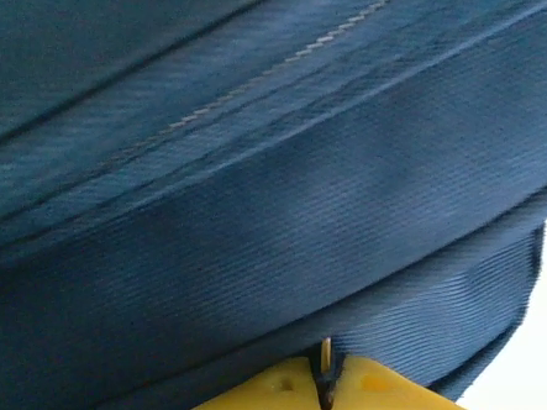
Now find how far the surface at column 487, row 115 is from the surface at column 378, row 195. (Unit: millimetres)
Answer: 21
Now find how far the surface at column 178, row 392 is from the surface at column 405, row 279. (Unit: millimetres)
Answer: 42
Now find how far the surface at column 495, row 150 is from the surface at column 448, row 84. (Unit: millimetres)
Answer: 13
